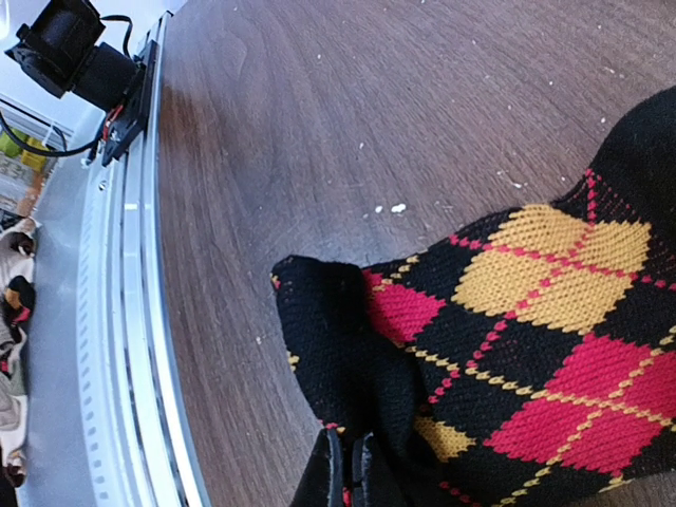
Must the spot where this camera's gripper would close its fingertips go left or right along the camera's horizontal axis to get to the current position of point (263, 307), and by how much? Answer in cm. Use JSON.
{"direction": "left", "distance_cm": 3.2}

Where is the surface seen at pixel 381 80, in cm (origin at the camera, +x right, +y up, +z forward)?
(1.6, 7.0, 13.5)

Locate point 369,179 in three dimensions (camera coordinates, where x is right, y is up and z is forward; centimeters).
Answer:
(0.9, 2.5, 12.3)

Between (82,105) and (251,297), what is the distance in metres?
0.589

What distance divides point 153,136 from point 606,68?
28.7 cm

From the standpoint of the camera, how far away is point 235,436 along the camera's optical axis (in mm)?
122

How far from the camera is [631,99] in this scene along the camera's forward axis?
0.262ft

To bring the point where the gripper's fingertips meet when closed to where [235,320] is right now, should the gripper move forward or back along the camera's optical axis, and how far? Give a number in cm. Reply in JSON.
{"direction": "forward", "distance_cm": 4.6}

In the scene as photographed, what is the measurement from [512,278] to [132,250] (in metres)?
0.219

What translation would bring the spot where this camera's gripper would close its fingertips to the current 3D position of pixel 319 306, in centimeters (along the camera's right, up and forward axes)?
(-0.8, 4.0, 0.0)

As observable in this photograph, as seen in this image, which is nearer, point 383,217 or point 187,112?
point 383,217

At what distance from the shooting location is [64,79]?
0.791ft

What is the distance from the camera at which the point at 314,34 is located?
0.563ft

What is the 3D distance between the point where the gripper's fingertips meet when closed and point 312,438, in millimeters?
19

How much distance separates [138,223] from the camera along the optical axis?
21.3 centimetres

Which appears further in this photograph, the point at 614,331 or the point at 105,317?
the point at 105,317

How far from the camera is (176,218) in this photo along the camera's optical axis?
0.186 m

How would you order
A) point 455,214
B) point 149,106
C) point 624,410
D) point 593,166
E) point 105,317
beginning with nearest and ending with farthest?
point 624,410
point 593,166
point 455,214
point 105,317
point 149,106

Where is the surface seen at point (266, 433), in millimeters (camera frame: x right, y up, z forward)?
(-27, -65, 115)

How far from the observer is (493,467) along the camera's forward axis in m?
0.070

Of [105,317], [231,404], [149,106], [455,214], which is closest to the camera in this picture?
[455,214]

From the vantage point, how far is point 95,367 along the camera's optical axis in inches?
7.75

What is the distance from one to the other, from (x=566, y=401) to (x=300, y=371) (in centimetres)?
6.6

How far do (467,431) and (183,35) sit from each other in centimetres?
40.7

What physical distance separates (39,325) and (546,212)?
482 millimetres

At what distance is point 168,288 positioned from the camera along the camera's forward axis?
17.1cm

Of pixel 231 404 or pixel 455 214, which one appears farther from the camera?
pixel 231 404
